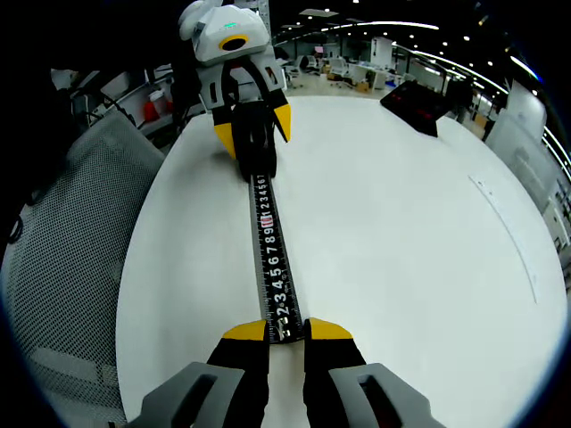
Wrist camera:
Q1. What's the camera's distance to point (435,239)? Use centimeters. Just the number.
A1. 14.8

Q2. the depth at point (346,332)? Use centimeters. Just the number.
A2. 8.2

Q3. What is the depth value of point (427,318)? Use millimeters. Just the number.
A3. 108

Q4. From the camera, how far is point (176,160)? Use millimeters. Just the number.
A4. 267

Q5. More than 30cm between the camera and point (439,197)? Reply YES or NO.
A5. NO

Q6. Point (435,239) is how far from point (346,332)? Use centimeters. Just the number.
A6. 14.3

